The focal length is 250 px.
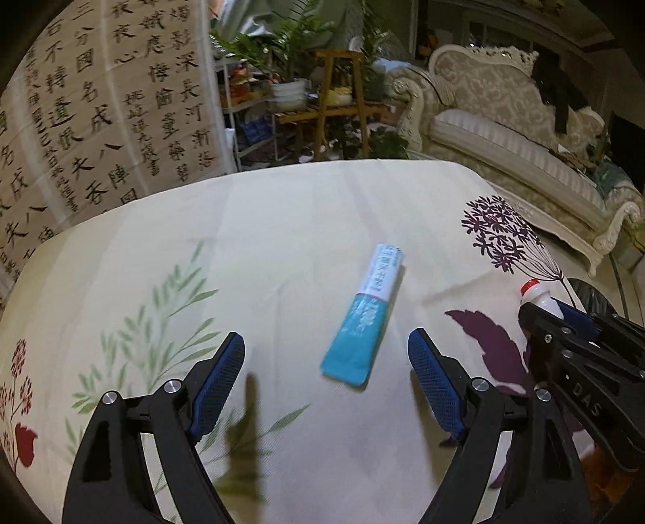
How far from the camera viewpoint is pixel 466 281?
0.519 feet

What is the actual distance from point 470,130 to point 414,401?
144.3cm

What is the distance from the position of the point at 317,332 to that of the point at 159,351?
0.335 ft

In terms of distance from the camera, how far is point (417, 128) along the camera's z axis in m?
1.220

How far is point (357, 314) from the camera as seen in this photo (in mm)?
135

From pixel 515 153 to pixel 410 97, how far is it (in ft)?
2.208

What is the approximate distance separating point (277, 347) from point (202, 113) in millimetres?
868

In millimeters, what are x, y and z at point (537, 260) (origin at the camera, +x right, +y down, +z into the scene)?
(198, -9, 168)

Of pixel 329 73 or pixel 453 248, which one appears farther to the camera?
pixel 329 73

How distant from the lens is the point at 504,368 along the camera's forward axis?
11.5 centimetres

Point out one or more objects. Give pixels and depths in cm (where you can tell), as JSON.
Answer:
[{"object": "calligraphy screen", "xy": [101, 121]}, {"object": "floral tablecloth", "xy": [282, 226], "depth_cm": 19.6}]

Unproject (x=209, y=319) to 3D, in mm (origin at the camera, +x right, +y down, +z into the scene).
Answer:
(-73, 30, 142)

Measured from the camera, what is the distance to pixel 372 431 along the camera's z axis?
101mm

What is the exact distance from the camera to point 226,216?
0.678ft

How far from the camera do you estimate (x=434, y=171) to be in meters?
0.260

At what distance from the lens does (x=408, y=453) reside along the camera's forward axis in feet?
0.301

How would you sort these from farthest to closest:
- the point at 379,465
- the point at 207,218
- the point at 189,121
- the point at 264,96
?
the point at 264,96, the point at 189,121, the point at 207,218, the point at 379,465
